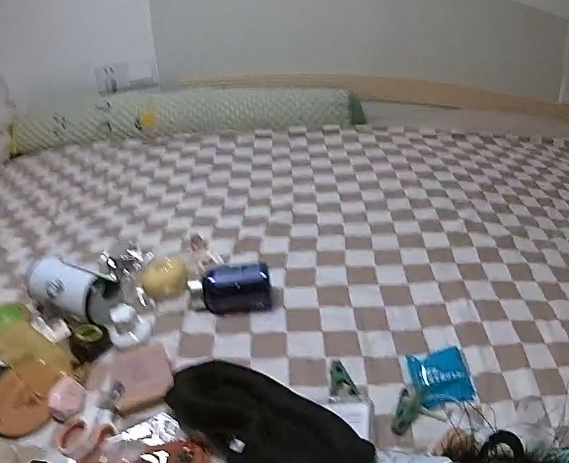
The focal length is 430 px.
What's the camera depth reading for the spot at column 541, row 237, in cm? Answer: 63.0
Would the spot at column 471, row 451 be more than 12 centimetres from the camera in this shot? Answer: yes
Estimate the camera's range to the spot at column 67, row 6. Answer in cm. Answer: 96.3
Not the pixel distance, the real one: how far is the spot at column 67, row 6 from the spot at column 541, row 237, in cm? Answer: 120.9
From where this photo was taken, how far away is the spot at column 283, row 60, in cm? Answer: 109.9
